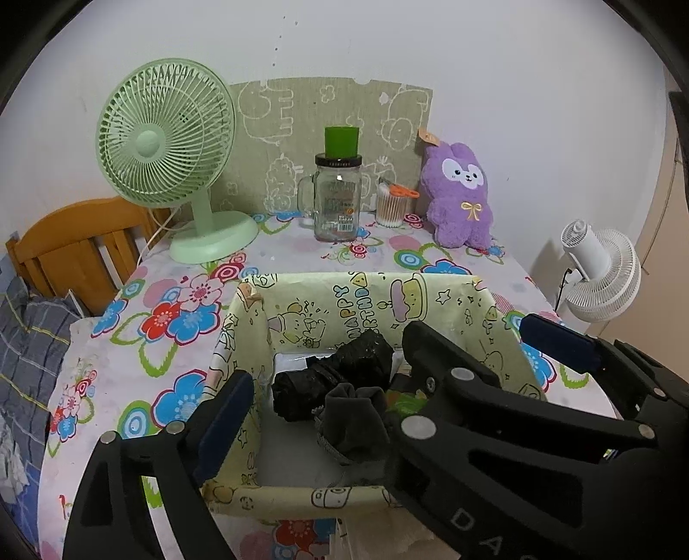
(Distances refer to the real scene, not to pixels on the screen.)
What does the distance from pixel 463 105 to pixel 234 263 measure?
53.8 cm

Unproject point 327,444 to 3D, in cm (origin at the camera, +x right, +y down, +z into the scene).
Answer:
(-1.3, 9.7, 16.1)

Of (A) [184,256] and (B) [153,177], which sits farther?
(A) [184,256]

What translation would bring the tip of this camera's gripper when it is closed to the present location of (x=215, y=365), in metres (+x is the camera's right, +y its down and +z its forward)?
(-0.073, 0.001, 0.001)

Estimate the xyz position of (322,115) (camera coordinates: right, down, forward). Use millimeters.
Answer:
(-46, -350, 408)

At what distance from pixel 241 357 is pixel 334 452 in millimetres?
89

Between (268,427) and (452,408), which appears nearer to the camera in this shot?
(452,408)

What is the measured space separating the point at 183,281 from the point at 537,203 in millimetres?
818

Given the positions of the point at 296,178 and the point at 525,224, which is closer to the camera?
the point at 296,178

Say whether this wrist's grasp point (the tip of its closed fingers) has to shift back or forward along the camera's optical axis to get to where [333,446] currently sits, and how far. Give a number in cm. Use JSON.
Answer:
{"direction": "forward", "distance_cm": 3.0}

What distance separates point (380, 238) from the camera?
0.45 meters

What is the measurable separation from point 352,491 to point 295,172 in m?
0.53

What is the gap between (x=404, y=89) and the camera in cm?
37.8

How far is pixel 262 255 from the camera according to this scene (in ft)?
1.31

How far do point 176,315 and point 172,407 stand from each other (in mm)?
135

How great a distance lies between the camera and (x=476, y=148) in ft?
1.50

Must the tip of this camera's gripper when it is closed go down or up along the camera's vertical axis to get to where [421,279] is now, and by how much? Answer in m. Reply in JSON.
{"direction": "up", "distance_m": 0.052}

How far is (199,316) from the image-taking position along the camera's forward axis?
0.960ft

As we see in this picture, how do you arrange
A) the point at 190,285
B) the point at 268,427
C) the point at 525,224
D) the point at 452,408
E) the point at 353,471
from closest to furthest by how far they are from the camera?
the point at 452,408 → the point at 353,471 → the point at 268,427 → the point at 190,285 → the point at 525,224

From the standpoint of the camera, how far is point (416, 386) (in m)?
0.20

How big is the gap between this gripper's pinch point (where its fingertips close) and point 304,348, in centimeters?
11.3

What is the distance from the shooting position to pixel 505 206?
552 millimetres

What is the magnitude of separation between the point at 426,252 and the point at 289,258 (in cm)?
22.4

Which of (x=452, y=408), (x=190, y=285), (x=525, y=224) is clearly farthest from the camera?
(x=525, y=224)

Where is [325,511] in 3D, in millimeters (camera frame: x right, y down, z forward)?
(-9, 86, 83)

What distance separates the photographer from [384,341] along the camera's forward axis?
0.704 feet

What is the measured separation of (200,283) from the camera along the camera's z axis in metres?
0.34
